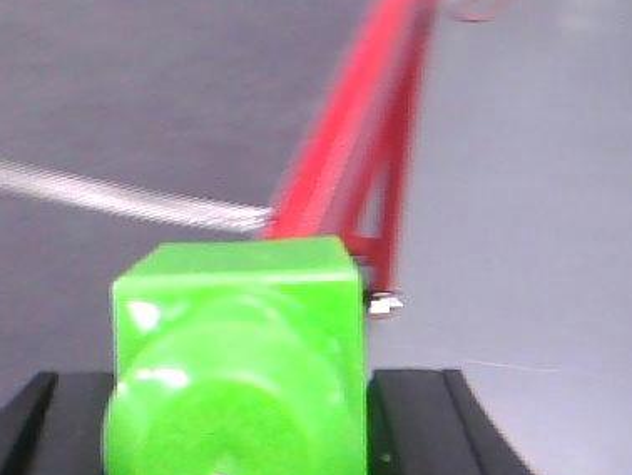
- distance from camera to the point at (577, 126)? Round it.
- 2.1 meters
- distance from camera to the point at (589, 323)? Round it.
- 1.6 meters
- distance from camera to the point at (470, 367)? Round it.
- 1.5 meters
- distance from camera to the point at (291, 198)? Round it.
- 0.7 meters
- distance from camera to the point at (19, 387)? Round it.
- 0.5 meters
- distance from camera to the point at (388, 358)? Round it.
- 1.5 meters
